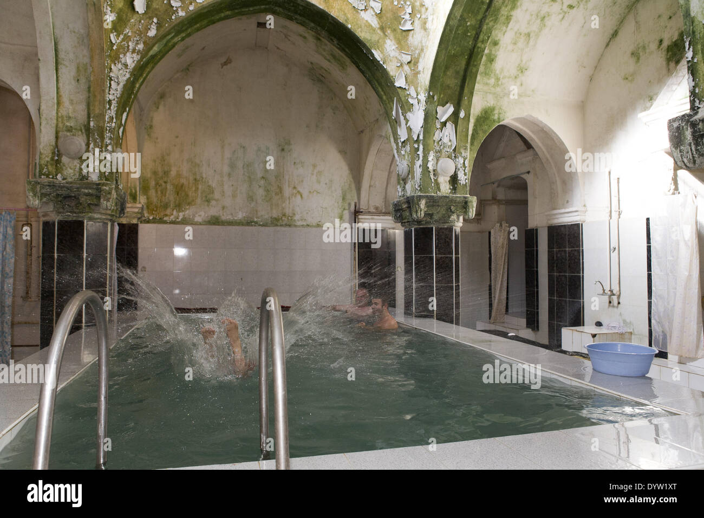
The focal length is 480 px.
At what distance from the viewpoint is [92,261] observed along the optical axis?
5.93 meters

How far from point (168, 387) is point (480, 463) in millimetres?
2769

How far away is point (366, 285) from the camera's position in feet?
36.6

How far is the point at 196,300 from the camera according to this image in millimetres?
9406

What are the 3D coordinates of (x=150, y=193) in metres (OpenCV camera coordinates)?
(-3.92, -1.27, 9.38)

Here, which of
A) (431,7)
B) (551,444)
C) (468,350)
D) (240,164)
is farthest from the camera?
(240,164)

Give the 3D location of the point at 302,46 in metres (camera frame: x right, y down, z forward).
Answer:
(-0.93, -4.03, 9.17)

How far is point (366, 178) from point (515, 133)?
3.42m

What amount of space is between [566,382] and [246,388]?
2.61 m

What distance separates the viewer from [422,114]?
281 inches

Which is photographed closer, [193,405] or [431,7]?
[193,405]

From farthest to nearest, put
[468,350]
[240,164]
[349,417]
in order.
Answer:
[240,164]
[468,350]
[349,417]

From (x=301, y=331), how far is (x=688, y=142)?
16.6ft

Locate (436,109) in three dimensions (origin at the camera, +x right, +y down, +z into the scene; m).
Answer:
(1.25, -2.20, 7.11)

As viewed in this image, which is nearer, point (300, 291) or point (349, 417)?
point (349, 417)

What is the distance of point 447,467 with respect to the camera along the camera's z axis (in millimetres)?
2229

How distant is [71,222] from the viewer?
5828 mm

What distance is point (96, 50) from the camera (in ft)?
19.1

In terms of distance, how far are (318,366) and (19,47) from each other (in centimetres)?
596

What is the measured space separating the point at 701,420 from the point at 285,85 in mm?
9323

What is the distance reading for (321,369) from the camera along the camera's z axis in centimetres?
477

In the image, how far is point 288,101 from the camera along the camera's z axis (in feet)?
33.6
